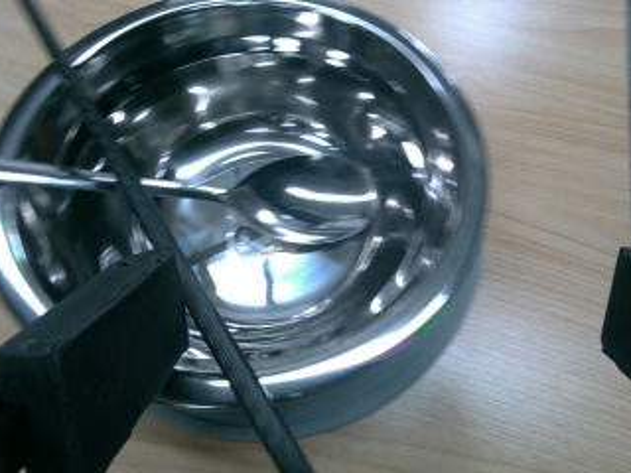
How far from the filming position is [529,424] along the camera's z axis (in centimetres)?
13.5

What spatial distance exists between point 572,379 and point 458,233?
78 mm

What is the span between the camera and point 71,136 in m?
0.14

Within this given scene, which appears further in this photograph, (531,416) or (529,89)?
(529,89)

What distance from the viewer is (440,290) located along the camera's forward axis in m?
0.10

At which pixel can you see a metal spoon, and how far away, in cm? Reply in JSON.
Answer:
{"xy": [302, 194], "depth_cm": 15.3}

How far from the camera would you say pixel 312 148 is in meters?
0.17

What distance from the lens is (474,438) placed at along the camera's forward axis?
13.4 cm

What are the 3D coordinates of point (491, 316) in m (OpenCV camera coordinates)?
(0.065, 0.029, 0.151)

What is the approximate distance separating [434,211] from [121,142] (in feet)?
0.35

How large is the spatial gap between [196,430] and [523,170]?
0.16m

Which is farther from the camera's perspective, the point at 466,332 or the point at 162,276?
the point at 466,332

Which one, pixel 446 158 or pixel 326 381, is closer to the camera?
pixel 326 381

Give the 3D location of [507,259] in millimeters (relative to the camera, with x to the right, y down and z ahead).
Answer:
(75, 9, 160)

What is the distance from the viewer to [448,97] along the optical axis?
0.13m

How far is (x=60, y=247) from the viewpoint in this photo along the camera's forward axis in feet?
0.41

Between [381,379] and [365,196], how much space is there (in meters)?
0.06

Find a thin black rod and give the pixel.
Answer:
(164,245)

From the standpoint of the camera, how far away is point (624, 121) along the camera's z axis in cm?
18.9

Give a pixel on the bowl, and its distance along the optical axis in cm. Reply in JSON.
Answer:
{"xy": [411, 148], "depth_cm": 14.6}
